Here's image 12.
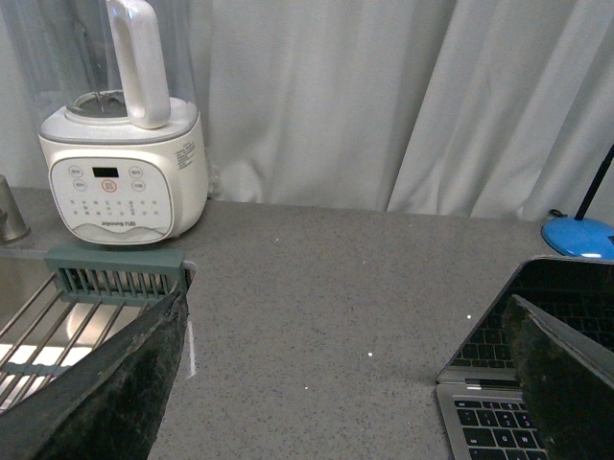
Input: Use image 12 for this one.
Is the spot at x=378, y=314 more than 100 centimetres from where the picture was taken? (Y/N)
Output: N
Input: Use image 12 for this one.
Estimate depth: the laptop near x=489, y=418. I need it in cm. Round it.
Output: Approx. 37 centimetres
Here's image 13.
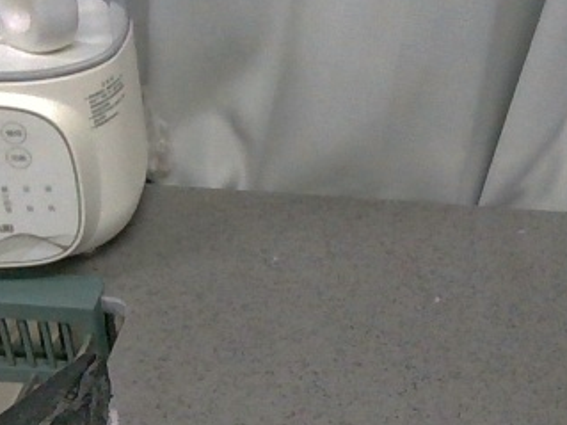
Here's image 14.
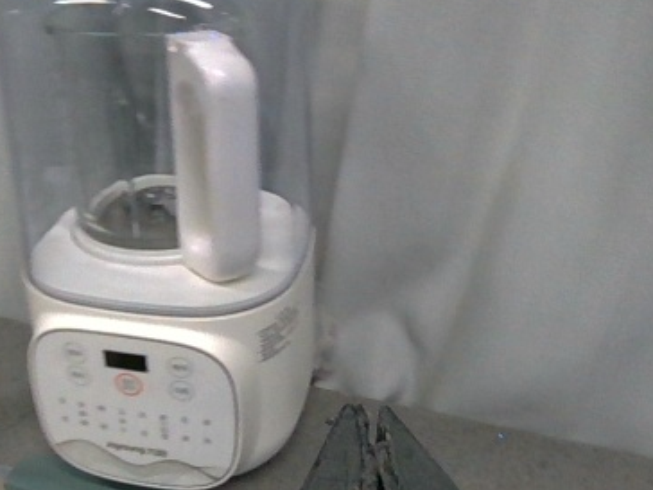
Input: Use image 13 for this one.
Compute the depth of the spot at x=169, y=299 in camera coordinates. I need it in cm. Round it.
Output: Approx. 56 centimetres
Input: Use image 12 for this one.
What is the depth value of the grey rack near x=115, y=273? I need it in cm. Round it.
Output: Approx. 55 centimetres
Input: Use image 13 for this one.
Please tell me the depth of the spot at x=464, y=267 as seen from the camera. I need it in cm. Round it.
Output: Approx. 61 centimetres
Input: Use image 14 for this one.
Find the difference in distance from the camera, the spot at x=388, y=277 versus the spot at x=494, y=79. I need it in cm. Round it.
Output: Approx. 10 centimetres
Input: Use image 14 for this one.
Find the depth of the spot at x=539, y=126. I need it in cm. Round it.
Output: Approx. 52 centimetres
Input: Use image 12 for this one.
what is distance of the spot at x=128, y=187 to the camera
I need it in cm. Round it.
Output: Approx. 49 centimetres
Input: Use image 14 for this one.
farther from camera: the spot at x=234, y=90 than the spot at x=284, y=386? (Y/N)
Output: N
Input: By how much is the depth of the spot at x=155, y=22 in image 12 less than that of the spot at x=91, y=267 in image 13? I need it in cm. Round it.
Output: 16 centimetres
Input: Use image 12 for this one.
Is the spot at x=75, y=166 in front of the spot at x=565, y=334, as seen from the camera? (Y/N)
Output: N
